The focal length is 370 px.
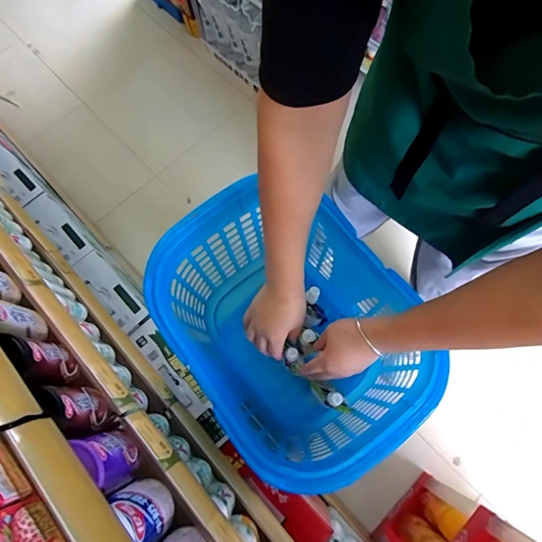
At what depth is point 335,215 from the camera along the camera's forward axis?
0.56 metres

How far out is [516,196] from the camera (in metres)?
0.51

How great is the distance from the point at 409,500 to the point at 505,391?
0.94 m

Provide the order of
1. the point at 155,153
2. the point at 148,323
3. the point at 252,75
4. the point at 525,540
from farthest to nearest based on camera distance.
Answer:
the point at 155,153
the point at 252,75
the point at 148,323
the point at 525,540

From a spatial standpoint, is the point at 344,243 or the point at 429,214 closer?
the point at 344,243

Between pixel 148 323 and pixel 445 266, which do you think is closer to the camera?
pixel 445 266

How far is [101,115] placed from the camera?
5.859 ft

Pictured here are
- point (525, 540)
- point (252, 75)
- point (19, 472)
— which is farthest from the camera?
point (252, 75)

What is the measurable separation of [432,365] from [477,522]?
50.7 centimetres

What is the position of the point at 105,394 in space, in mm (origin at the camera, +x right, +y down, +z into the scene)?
(-204, 152, 453)

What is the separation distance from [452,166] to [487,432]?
150.3cm

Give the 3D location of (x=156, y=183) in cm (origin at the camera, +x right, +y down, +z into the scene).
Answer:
(-44.1, -34.0, 142.4)

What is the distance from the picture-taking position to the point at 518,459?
1.48m

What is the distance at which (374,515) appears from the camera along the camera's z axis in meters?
1.10

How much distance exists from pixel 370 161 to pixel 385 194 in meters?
0.11

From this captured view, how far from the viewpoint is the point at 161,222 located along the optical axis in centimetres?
143.9

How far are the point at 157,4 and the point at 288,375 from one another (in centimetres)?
183.3

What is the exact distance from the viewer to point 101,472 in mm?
344

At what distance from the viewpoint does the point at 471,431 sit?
1.63 m

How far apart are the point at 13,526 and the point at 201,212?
42.1cm

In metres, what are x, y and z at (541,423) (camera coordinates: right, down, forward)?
(1.142, 0.644, 1.554)

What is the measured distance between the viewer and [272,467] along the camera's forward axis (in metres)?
0.47

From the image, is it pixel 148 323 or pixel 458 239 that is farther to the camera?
pixel 148 323
